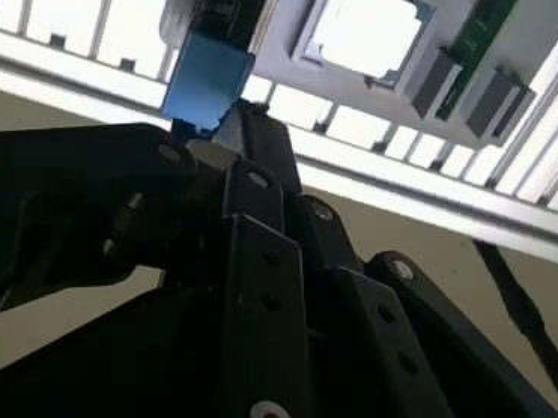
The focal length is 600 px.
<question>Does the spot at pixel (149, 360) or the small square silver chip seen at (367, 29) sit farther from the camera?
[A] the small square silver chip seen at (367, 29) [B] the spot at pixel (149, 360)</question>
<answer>A</answer>
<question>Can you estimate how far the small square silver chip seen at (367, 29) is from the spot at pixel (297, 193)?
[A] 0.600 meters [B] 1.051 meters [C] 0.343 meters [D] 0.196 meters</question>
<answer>D</answer>
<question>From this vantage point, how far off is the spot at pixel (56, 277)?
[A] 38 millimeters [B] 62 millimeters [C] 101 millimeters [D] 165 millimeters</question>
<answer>C</answer>
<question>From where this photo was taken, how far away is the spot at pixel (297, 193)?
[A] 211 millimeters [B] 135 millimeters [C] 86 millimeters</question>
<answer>B</answer>
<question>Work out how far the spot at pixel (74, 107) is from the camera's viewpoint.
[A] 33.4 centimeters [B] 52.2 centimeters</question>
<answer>A</answer>
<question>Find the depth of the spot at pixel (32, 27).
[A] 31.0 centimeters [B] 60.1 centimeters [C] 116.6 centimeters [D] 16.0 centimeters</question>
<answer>A</answer>
